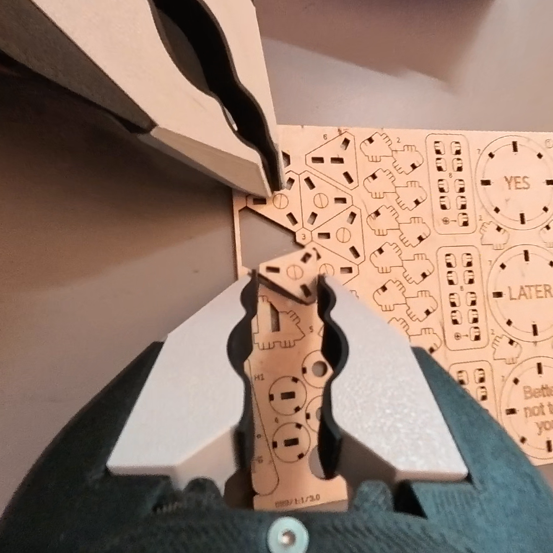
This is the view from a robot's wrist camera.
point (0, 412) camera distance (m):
0.138
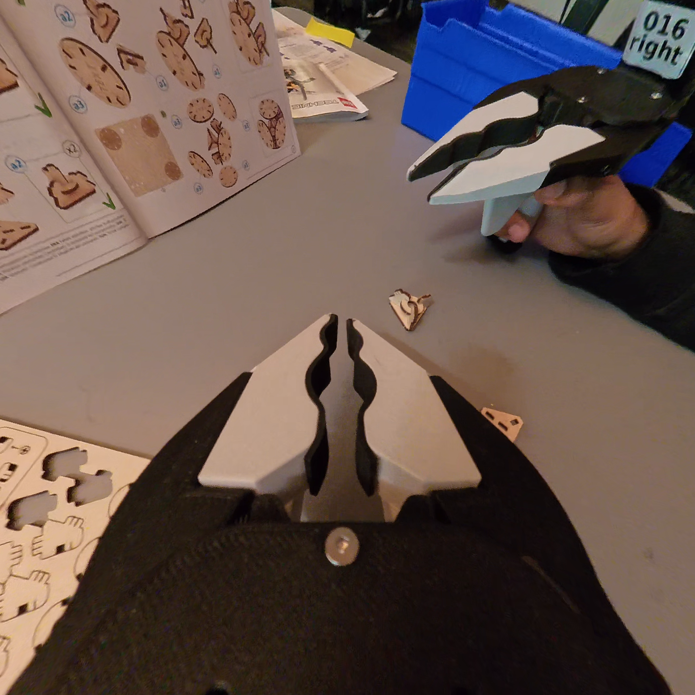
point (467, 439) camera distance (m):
0.074
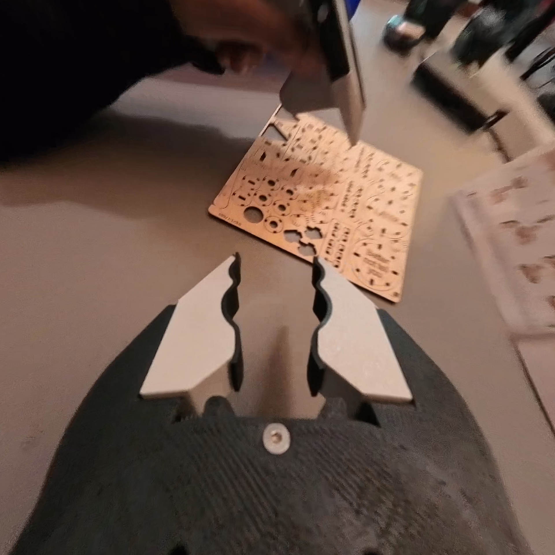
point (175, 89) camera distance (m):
0.243
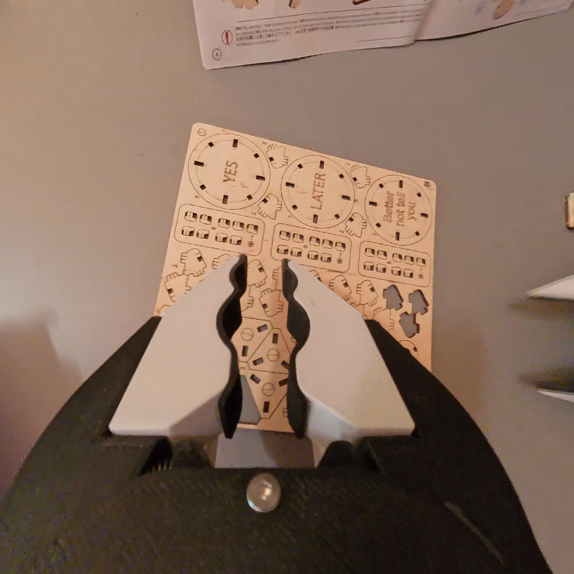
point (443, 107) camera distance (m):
0.250
